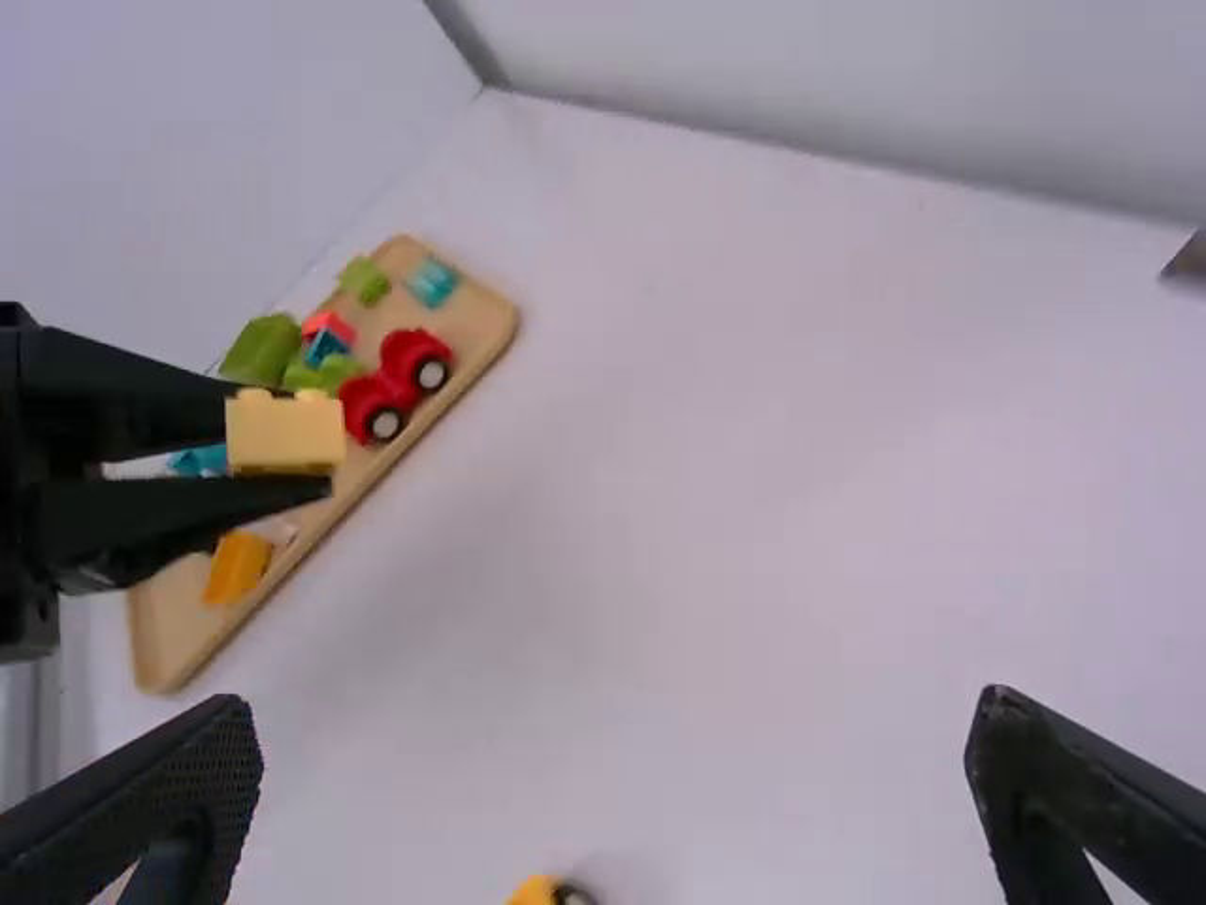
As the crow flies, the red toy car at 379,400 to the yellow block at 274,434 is 31 cm.
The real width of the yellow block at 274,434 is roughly 2 cm.
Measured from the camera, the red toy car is 52 cm away.
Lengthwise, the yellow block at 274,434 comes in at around 3 cm.
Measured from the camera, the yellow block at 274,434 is 21 cm away.
